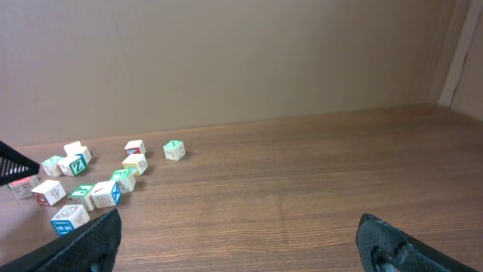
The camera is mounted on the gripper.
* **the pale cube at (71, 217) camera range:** 0.33 m
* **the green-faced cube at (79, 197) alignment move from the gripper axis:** Left by 0.24 m, then down by 0.17 m
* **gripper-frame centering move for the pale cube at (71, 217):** Left by 0.23 m, then down by 0.17 m
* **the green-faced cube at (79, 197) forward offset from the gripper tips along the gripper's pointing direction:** 0.22 m
